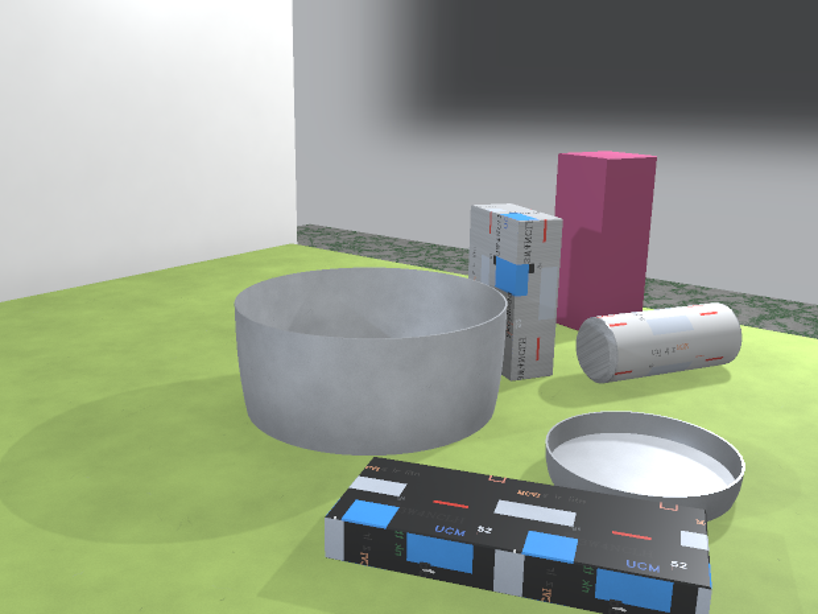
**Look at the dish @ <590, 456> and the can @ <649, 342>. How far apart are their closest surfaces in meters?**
0.082 m.

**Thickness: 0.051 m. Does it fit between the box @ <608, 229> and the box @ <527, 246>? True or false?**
True.

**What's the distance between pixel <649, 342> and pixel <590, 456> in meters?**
0.155 m.

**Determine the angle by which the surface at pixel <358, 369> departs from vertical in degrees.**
1 deg.

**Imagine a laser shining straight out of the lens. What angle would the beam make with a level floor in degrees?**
16 deg.

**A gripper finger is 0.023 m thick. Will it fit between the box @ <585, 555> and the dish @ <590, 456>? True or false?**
False.

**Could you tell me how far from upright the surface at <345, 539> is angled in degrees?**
0 deg.

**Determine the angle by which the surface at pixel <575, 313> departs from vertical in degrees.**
0 deg.

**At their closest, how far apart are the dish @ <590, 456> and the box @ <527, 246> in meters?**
0.112 m.

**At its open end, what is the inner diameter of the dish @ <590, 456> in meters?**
0.112 m.

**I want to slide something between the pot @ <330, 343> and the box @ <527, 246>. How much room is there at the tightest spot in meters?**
0.020 m.

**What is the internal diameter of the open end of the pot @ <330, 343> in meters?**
0.191 m.

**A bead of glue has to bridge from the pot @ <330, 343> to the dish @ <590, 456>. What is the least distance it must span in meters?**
0.053 m.

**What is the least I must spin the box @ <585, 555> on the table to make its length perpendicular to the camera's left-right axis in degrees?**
72 deg.

